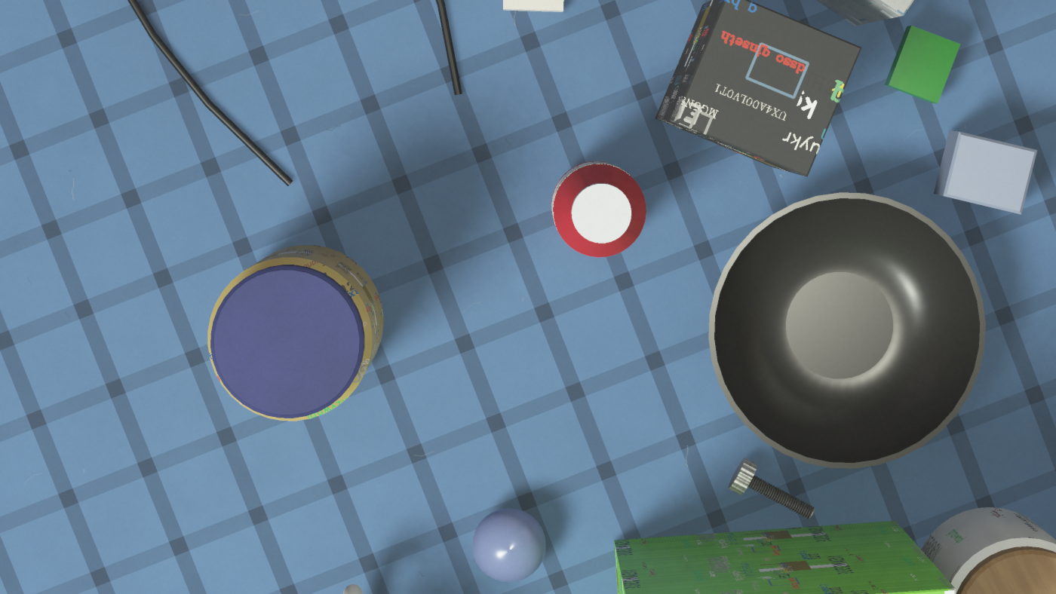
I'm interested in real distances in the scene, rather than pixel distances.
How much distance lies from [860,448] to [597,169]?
0.706 ft

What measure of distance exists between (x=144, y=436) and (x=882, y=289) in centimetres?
41.0

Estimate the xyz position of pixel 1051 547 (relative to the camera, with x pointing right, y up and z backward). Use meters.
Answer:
(0.265, -0.127, -1.497)

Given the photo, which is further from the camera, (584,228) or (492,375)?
(492,375)

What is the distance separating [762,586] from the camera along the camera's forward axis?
1.435m

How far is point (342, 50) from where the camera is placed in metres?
1.599

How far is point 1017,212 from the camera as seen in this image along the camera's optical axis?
1568 mm

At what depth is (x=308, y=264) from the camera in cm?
147.4

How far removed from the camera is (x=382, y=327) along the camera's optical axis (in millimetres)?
1588

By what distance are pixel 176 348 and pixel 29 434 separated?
0.093 metres

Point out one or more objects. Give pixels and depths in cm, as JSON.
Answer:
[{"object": "bolt", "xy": [765, 488], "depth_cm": 160.3}, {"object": "bowl", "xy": [847, 330], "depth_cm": 160.6}]

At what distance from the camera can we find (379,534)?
161.7 cm

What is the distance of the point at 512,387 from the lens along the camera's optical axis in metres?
1.612

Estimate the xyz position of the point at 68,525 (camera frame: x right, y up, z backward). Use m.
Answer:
(-0.251, -0.125, -1.616)

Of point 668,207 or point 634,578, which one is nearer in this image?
point 634,578

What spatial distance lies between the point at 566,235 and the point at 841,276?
17.3 centimetres

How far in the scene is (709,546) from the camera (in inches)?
61.81
